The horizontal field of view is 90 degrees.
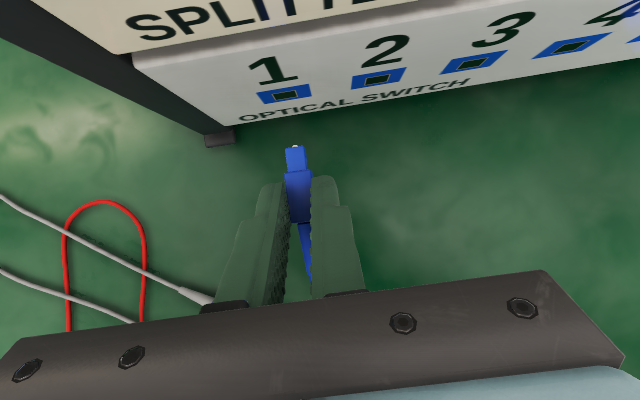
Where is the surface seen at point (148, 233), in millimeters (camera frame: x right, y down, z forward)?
(-120, 23, 227)

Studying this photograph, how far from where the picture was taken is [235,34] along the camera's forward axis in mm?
106

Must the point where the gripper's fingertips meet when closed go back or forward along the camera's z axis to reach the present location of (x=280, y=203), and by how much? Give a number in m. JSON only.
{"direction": "back", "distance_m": 0.019}

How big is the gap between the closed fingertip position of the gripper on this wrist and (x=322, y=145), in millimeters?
78

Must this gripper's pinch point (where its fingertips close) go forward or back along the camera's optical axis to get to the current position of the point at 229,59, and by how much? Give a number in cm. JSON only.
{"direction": "back", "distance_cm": 4.1}

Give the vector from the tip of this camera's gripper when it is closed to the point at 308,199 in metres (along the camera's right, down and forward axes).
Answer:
(0.004, 0.001, -0.003)

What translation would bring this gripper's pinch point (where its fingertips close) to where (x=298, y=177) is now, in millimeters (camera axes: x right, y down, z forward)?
(-1, -9, -3)

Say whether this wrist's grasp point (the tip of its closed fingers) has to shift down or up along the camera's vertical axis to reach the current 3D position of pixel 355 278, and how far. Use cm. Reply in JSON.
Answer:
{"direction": "down", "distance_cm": 2.2}

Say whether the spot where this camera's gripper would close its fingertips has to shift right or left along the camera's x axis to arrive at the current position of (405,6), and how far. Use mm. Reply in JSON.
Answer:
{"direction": "right", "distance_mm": 36}

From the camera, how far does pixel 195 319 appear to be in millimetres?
66

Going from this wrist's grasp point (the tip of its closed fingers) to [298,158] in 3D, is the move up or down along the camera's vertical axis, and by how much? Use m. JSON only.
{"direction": "up", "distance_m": 0.018}

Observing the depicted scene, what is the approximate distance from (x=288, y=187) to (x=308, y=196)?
10 mm

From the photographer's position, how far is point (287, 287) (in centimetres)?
22.2

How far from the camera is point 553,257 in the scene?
0.212m

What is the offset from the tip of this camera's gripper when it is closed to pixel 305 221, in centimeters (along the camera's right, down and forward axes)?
(0.2, 1.1, -0.2)

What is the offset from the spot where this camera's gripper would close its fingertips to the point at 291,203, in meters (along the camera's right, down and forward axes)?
(-0.004, 0.003, -0.002)

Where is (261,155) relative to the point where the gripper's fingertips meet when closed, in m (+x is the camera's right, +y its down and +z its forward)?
(-0.031, -0.030, 0.070)

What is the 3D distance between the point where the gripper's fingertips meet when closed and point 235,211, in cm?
8.7

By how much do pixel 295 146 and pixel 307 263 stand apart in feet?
0.182
